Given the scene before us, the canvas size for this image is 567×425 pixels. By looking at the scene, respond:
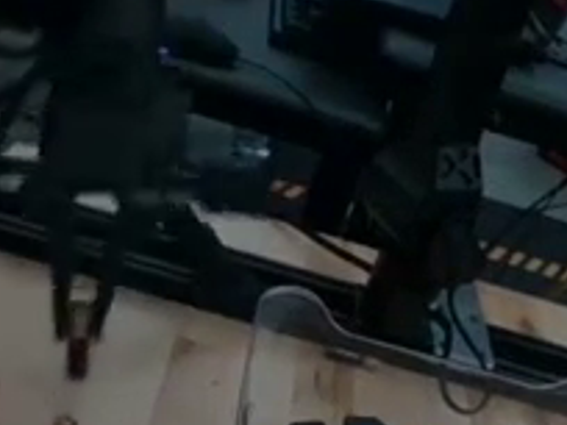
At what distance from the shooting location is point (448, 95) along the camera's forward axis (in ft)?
2.049

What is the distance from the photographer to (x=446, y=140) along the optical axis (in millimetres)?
641

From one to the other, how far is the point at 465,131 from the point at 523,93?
0.364 meters

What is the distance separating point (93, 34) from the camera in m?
0.454

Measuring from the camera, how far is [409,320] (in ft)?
2.332

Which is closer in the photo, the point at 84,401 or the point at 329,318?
the point at 84,401

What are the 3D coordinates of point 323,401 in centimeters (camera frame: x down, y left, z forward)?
(13.6, -2.8, 64.4)

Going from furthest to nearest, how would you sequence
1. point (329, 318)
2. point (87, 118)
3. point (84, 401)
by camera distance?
point (329, 318)
point (84, 401)
point (87, 118)

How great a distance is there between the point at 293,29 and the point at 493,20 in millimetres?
534

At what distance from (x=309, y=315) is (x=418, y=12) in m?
0.461

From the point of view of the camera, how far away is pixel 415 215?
649mm

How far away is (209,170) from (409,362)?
0.298m

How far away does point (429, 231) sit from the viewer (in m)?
0.662

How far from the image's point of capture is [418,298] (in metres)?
0.703

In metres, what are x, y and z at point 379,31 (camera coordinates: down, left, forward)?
(-0.196, -0.103, 1.026)

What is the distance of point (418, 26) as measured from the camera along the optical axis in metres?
1.020

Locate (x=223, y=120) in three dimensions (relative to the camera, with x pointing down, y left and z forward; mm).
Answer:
(-97, 66, 985)

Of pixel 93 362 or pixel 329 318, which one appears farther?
pixel 329 318

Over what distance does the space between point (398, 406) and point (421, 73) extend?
16.97 inches

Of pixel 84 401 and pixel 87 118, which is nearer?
pixel 87 118

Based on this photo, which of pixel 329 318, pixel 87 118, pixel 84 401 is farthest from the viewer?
pixel 329 318

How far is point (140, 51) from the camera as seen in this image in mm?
458

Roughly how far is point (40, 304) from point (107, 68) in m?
0.253
